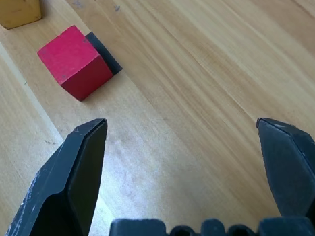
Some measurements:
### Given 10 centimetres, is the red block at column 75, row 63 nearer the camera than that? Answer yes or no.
no

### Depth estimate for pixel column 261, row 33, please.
~24.5 centimetres

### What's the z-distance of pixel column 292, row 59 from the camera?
~23.5 centimetres

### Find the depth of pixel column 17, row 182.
~22.3 centimetres

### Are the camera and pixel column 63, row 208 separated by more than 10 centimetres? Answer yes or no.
no

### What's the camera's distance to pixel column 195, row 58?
~24.4 centimetres

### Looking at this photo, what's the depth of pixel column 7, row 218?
~21.5 centimetres

